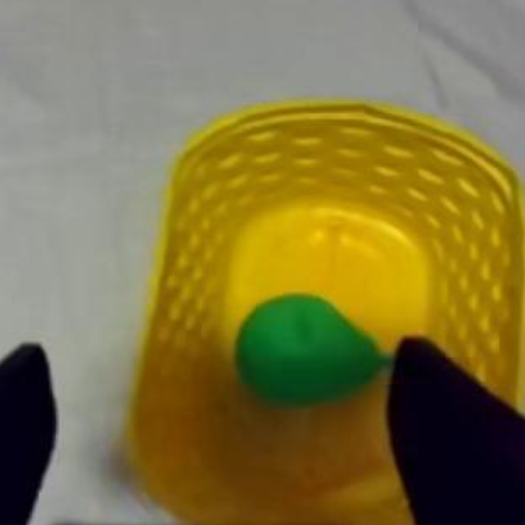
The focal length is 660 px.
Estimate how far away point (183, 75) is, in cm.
44.4
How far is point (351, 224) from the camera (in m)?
0.403
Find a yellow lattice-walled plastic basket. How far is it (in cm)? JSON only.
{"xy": [337, 117], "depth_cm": 32.6}
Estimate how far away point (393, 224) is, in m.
0.399
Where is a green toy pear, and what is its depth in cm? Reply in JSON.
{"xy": [303, 349], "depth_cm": 33.9}
